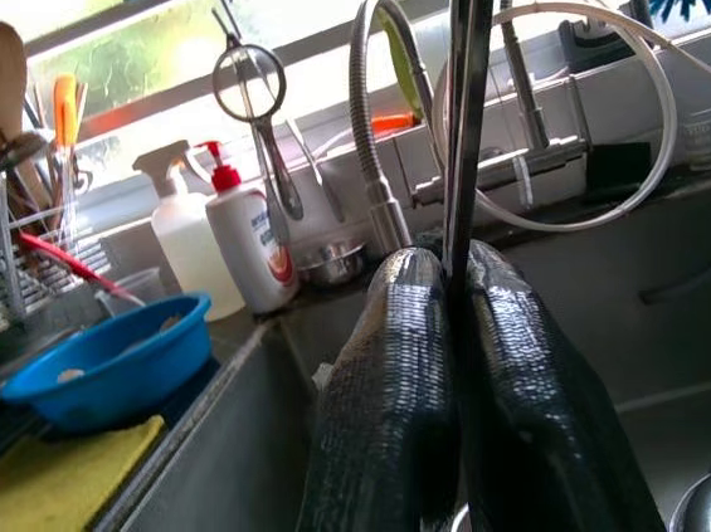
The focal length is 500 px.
the small steel bowl @ (334, 264) width across: 7.5 cm
the small steel bowl @ (334, 264) depth value: 54.1 cm
